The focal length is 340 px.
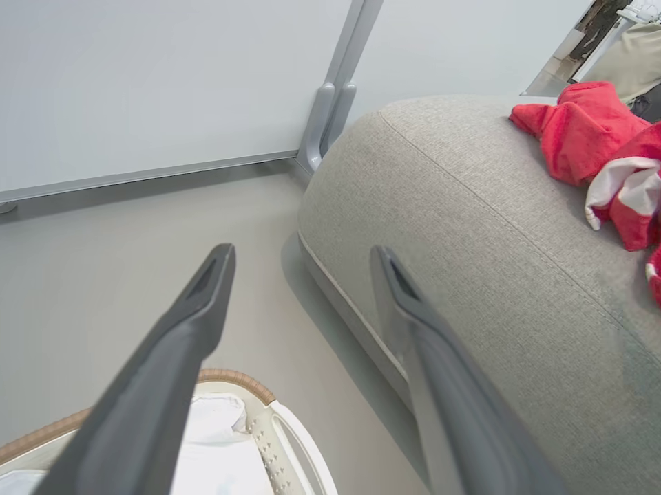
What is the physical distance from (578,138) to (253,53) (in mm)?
443

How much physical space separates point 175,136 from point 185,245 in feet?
0.61

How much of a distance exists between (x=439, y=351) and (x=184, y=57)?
52.1 centimetres

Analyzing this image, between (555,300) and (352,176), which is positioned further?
(352,176)

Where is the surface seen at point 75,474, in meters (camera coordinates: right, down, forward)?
(-0.039, 0.035, 0.046)

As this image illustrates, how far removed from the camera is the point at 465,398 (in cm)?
6.4

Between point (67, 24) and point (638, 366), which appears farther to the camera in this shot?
point (67, 24)

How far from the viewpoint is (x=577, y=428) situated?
29.9cm

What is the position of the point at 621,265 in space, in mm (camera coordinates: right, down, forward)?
(254, 16, 312)

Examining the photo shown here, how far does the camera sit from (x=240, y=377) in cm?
31.2

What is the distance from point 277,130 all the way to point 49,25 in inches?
15.78

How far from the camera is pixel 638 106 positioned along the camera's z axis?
5.504 ft

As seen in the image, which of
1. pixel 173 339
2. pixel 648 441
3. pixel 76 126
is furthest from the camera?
pixel 76 126

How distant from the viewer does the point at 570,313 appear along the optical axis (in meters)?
0.30

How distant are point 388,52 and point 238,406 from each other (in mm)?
713

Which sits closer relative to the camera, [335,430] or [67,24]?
[67,24]

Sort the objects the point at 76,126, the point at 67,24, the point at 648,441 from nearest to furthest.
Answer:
1. the point at 648,441
2. the point at 67,24
3. the point at 76,126

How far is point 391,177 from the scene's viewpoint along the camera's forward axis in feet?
1.25

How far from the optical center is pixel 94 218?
0.52m

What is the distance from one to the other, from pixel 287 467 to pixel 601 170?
39.5 centimetres

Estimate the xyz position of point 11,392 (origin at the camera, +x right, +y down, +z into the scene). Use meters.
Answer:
(-0.363, 0.168, 0.339)

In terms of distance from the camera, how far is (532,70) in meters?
1.18

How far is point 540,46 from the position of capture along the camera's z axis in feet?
3.56
